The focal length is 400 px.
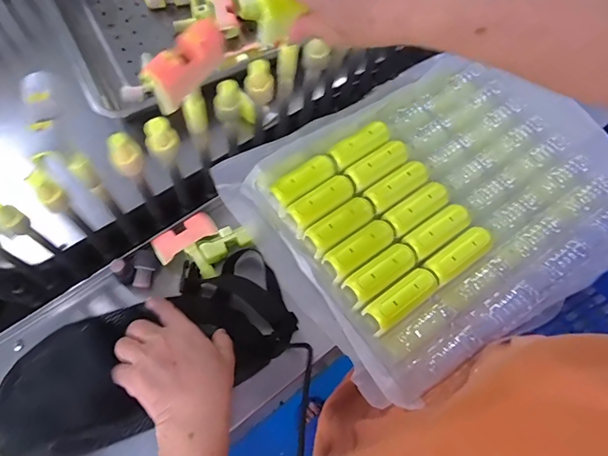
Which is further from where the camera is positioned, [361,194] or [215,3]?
[215,3]

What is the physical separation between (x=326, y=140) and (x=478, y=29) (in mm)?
245

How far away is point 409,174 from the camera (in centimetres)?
44.7

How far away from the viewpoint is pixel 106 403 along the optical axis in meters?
0.35

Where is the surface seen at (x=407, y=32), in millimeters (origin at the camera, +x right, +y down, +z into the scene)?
(76, -145, 307)

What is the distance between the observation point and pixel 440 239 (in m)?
0.42

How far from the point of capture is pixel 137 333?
370 mm

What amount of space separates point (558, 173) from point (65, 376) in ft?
1.80

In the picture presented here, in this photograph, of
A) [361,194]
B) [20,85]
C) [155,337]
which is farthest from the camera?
[20,85]

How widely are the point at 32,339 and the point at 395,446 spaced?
0.41m

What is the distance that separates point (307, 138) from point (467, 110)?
19.4 cm

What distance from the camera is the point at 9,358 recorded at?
1.392 ft

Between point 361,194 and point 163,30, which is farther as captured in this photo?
point 163,30

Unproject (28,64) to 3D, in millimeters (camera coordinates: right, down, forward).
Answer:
(-576, -342, 794)

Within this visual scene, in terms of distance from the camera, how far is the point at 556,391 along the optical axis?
0.841 ft

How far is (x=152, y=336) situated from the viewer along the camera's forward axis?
0.36 metres

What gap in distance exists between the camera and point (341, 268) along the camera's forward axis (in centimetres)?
39.7

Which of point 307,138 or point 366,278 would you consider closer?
point 366,278

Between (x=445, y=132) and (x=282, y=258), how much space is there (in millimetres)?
259

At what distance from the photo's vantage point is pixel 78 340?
0.39 meters

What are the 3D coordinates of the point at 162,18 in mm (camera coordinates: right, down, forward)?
(-244, -360, 674)

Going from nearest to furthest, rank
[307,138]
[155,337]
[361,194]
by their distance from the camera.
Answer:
[155,337], [361,194], [307,138]

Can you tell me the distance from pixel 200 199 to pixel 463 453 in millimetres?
401
